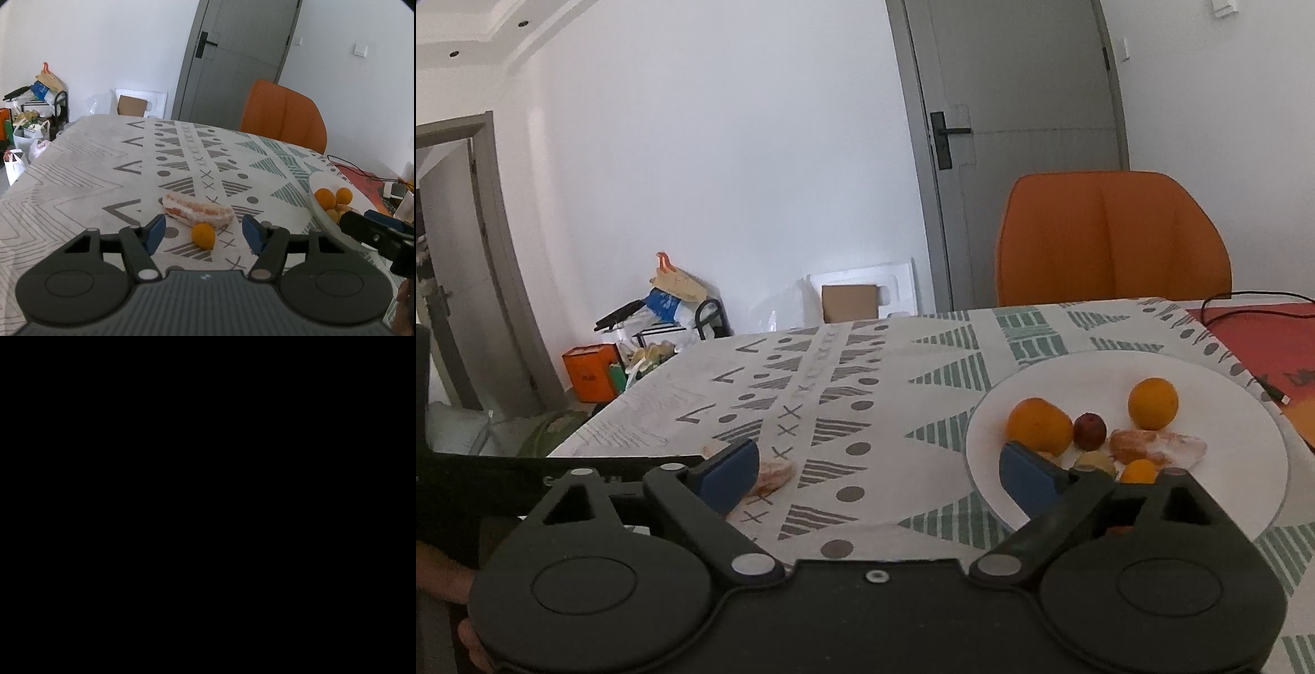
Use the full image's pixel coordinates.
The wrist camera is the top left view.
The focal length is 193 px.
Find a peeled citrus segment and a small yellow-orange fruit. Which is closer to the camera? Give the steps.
Peeled citrus segment: pixel (199, 212), depth: about 20.6 cm
Small yellow-orange fruit: pixel (203, 236), depth: about 18.3 cm
Compare the depths: 18.3 < 20.6
Closer: small yellow-orange fruit
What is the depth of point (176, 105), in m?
1.575
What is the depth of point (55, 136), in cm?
123.4
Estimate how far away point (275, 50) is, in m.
1.403
